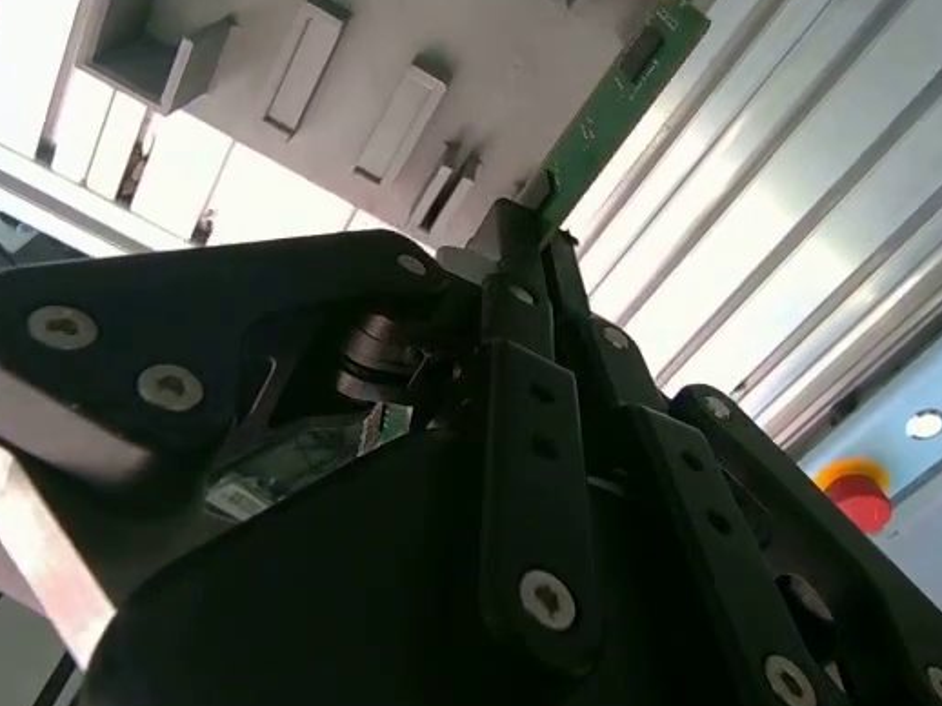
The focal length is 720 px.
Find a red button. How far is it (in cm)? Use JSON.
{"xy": [859, 497], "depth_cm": 33.9}
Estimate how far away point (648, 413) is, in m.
0.103
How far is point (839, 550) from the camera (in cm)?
9.9
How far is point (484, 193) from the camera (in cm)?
32.3
